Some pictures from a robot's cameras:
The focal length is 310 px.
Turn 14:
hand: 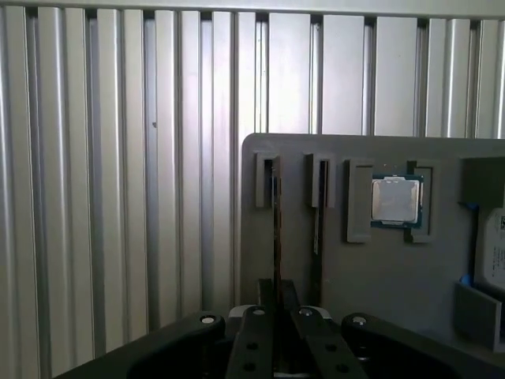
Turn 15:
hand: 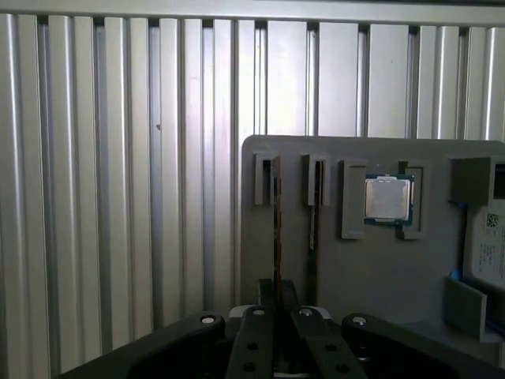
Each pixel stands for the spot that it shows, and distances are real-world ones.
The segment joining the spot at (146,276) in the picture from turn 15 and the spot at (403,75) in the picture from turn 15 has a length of 24.9 cm.
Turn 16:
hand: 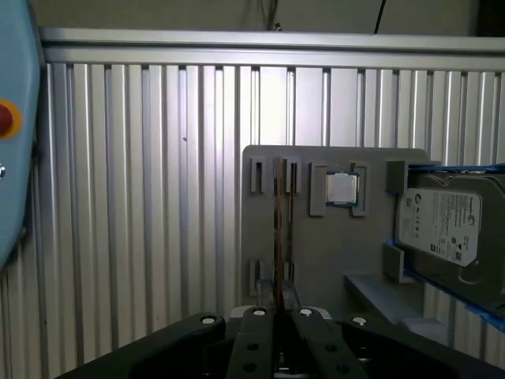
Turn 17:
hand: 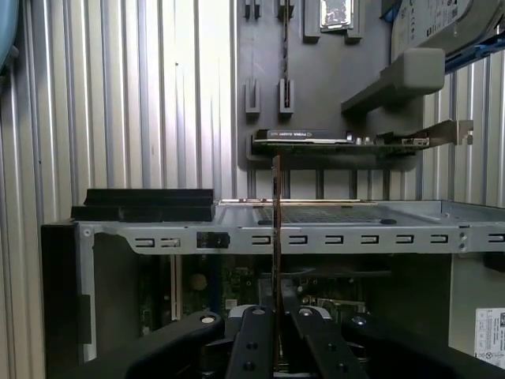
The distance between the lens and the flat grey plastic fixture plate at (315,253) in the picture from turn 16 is 34.6 cm.
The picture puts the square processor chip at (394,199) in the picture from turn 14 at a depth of 21.4 cm.
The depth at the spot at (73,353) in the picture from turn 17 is 18.9 cm.
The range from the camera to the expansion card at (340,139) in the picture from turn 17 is 27.6 cm.
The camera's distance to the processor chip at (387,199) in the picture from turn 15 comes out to 22.6 cm.
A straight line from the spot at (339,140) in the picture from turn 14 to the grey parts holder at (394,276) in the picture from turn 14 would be 10.8 cm long.
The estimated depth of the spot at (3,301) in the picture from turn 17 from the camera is 34.8 cm.
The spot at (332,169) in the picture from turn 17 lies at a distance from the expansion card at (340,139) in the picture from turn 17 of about 8.5 cm.
